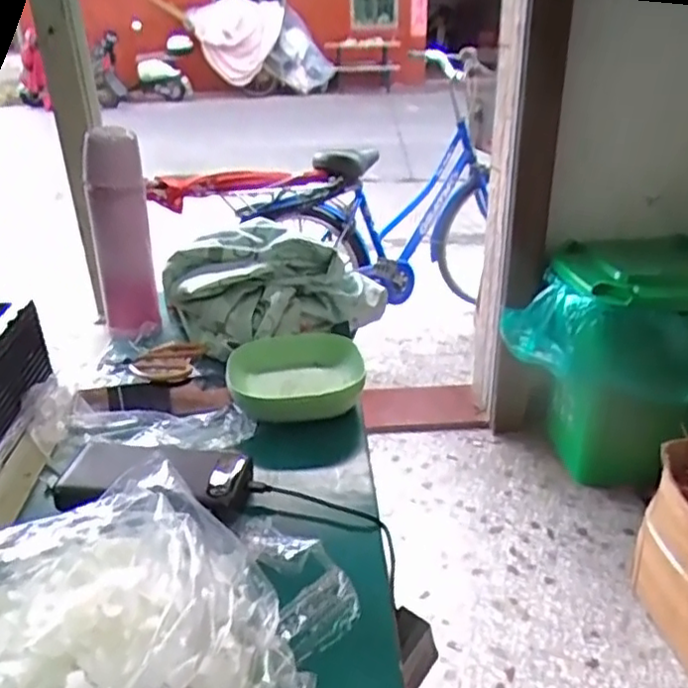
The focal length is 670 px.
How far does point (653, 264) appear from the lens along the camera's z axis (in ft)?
5.081

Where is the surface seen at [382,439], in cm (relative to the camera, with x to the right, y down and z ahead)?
(10.5, 26.4, 184.0)

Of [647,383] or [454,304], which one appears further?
[454,304]

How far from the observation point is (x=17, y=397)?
66.7 centimetres

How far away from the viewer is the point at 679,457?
136.4cm

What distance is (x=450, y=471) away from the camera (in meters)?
1.740

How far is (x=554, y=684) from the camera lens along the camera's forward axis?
3.997 feet

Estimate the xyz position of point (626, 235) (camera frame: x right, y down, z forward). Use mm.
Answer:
(819, -315, 1938)

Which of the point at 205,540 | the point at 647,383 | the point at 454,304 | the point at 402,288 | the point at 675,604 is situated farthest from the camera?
the point at 454,304

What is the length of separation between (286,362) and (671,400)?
44.87 inches

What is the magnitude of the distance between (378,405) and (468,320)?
933 mm

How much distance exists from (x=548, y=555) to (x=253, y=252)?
1.053 metres

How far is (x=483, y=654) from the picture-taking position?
1264mm

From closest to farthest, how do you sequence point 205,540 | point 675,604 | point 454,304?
point 205,540
point 675,604
point 454,304

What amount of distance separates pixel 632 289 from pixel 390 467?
75.1 cm

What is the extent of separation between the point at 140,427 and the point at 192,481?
0.120m

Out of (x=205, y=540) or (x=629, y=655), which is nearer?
(x=205, y=540)

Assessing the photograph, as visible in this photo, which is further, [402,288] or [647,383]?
[402,288]

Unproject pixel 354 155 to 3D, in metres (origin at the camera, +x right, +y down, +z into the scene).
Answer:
(0.030, -0.551, 1.947)

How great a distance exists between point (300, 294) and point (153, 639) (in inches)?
19.86

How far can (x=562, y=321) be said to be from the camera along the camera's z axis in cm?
150.3

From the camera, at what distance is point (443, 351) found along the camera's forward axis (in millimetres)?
2347

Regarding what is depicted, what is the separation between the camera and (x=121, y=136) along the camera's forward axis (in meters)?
0.734
